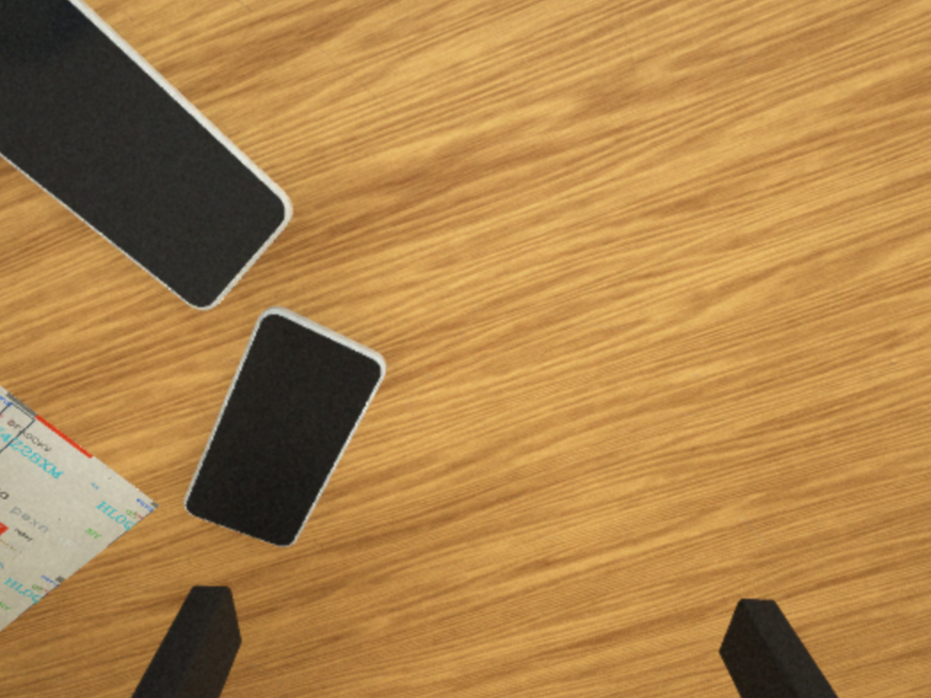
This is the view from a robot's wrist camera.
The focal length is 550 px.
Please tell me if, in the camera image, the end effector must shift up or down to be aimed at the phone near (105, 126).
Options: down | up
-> up
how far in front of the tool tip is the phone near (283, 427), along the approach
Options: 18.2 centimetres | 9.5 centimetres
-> 18.2 centimetres
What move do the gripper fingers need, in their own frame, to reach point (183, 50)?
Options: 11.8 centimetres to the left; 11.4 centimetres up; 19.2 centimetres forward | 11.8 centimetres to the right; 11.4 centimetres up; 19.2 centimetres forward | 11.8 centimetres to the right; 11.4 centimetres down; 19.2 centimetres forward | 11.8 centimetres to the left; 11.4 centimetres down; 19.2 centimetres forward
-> 11.8 centimetres to the left; 11.4 centimetres up; 19.2 centimetres forward
